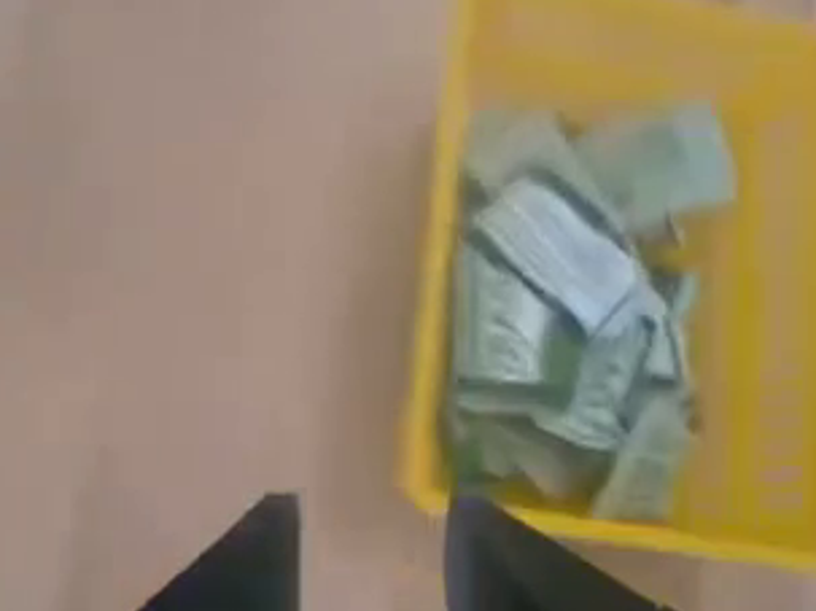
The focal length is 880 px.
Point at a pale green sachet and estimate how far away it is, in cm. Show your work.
Pixel: (658, 160)
Edges: (598, 187), (725, 144)
Apparent size = sqrt((725 - 598)^2 + (187 - 144)^2) = 134 px
True size ≈ 4.1 cm
Depth = focal length * true size / apparent size = 880 * 4.1 / 134 = 26.9 cm
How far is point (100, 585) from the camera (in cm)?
23.2
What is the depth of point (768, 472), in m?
0.234
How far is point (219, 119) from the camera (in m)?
0.264
